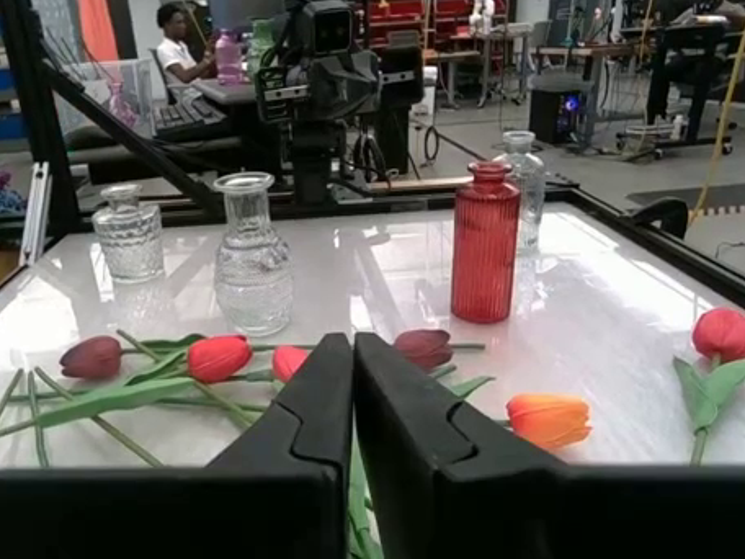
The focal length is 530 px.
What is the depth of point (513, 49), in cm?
463.6
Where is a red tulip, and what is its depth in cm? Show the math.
Position in the image: (219, 355)
Edges: (188, 362), (251, 357)
Apparent span = sqrt((251 - 188)^2 + (362 - 357)^2) = 63 px
Real span: about 4.6 cm
Depth = focal length * real span / apparent span = 530 * 4.6 / 63 = 38.7 cm
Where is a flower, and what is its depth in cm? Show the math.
Position in the image: (546, 414)
Edges: (510, 421), (587, 421)
Apparent span = 587 - 510 = 77 px
Real span: about 4.3 cm
Depth = focal length * real span / apparent span = 530 * 4.3 / 77 = 29.6 cm
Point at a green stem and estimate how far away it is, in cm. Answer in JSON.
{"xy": [107, 427], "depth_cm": 33.7}
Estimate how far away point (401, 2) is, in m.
4.358
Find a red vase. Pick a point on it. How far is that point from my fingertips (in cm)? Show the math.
Where the fingertips would meet: at (353, 358), depth: about 10.9 cm
Red vase: at (487, 198), depth: about 41.9 cm
Ahead = object depth - fingertip depth = 41.9 - 10.9 = 31.0 cm
Right of the fingertips: about 13.7 cm
Down from the fingertips: about -7.4 cm
Distance = sqrt(ahead^2 + right^2 + down^2) = sqrt(31.0^2 + 13.7^2 + (-7.4)^2) = 34.7 cm
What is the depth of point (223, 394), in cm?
37.9
